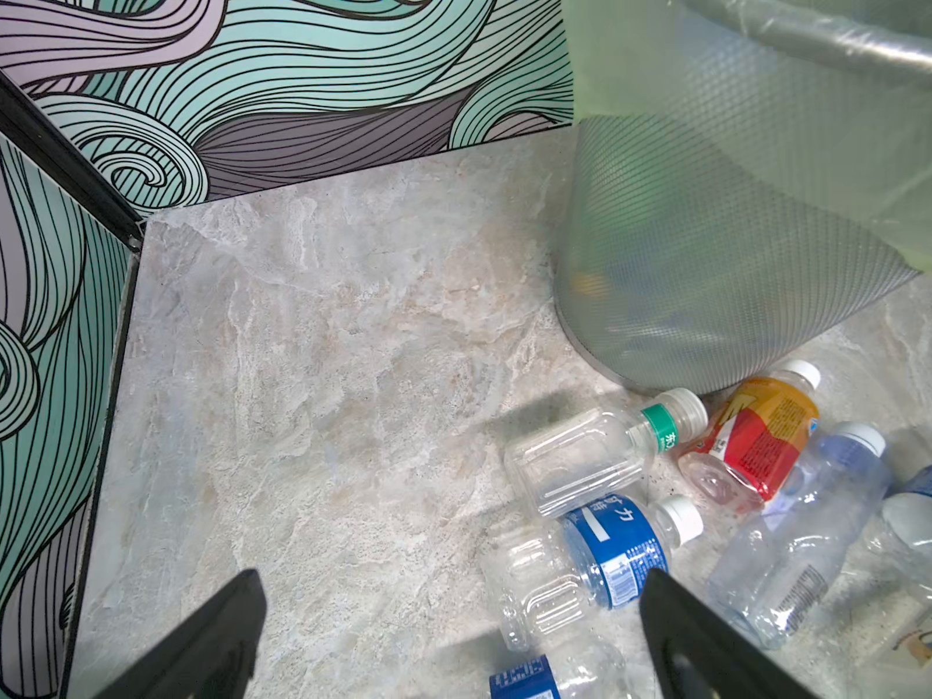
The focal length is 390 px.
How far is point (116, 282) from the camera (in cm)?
48.2
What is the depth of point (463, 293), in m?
0.42
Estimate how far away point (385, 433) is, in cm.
36.3
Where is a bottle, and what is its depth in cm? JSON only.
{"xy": [567, 464], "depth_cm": 33.9}
